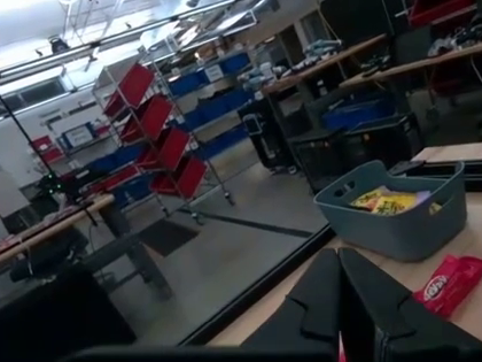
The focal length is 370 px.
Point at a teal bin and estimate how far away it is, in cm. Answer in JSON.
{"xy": [405, 236], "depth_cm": 44.2}
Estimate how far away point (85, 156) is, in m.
4.73
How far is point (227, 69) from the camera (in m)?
5.31
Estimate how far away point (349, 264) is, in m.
0.09
